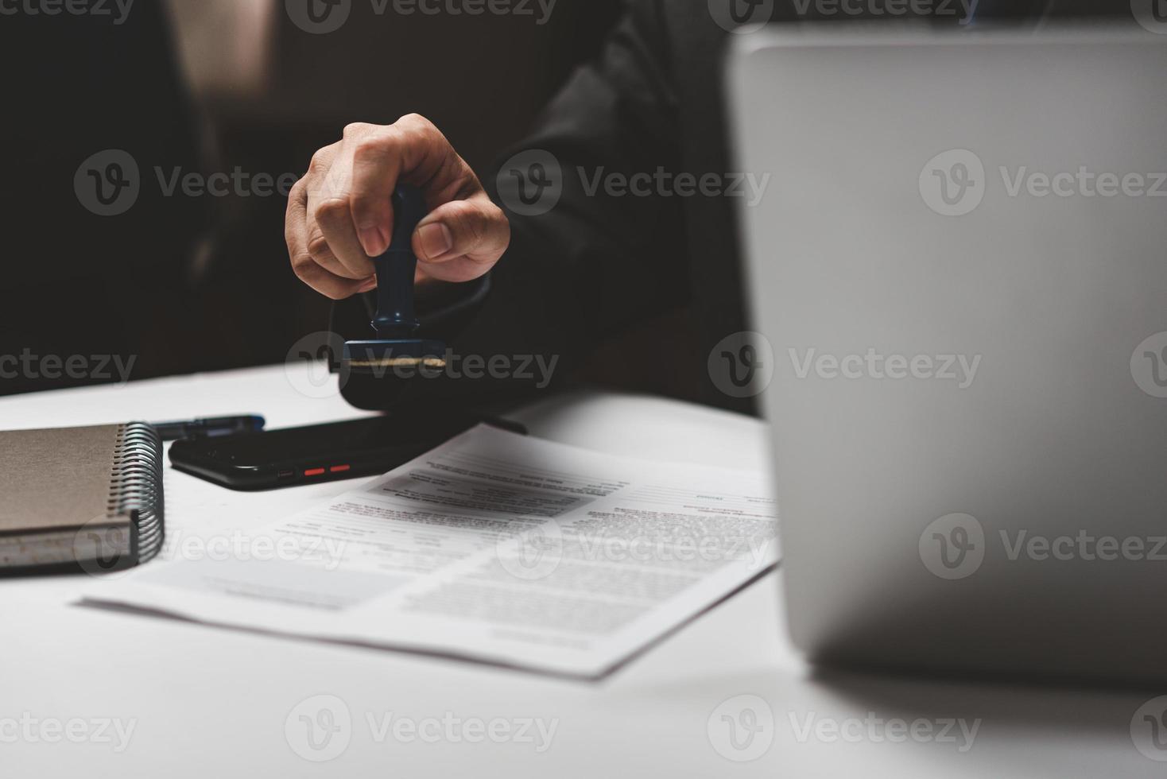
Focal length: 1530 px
In this image, the depth of the notebook spiral binding at column 139, row 486 is roughly 60.8 centimeters.
In camera coordinates, the black smartphone at column 318, row 449 has a depth of 70.4 centimeters.
Along the camera's viewing axis, the point at column 490, row 387 is 87.6 centimeters out.
The notebook spiral binding at column 139, row 486 lies at a distance from the pen at column 209, row 427 of about 16.9 centimeters.
From the camera, the printed document at column 486, row 556 is more distant than the point at column 965, row 355 by 11.0 centimeters.
The image puts the point at column 1149, row 302 at a depth of 47.1 centimeters.
From the viewpoint of this photo, the pen at column 209, row 427 is 77.5 centimeters away.
distance from the printed document at column 486, row 556 to the black smartphone at column 318, row 449 is roughly 15.0 centimeters
